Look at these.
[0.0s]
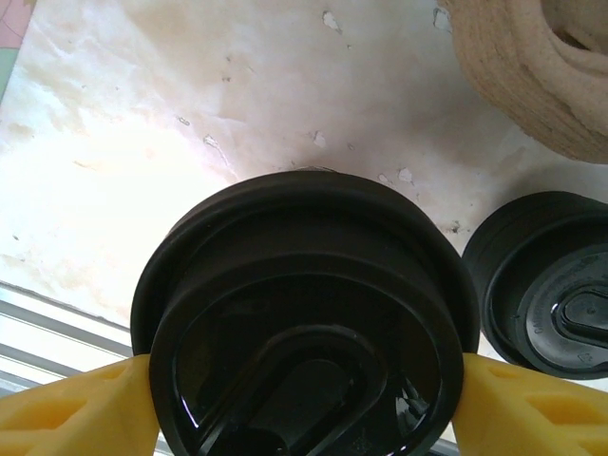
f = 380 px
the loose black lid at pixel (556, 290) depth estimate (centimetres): 16
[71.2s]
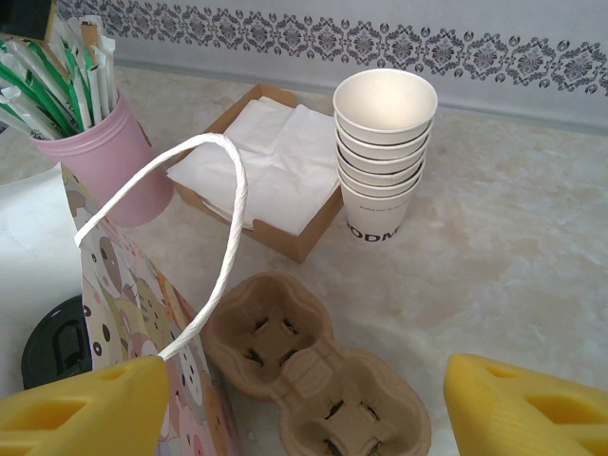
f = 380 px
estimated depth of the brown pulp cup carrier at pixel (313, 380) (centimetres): 31
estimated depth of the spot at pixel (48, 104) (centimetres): 37
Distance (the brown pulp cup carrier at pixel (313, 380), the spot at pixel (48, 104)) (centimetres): 37
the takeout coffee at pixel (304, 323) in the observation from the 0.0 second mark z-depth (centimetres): 8
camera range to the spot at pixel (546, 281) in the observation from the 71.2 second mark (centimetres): 41
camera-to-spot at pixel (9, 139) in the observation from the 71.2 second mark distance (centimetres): 64
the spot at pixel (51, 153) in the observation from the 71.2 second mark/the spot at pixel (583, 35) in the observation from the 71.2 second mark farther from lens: spot at pixel (583, 35) in the observation from the 71.2 second mark
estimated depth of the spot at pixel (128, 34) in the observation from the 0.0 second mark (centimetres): 17
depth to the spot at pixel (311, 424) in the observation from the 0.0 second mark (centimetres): 9
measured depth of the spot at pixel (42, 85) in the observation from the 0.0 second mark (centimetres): 18
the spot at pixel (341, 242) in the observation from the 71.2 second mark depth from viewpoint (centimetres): 47
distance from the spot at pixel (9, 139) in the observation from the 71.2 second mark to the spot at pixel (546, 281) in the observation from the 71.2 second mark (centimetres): 84
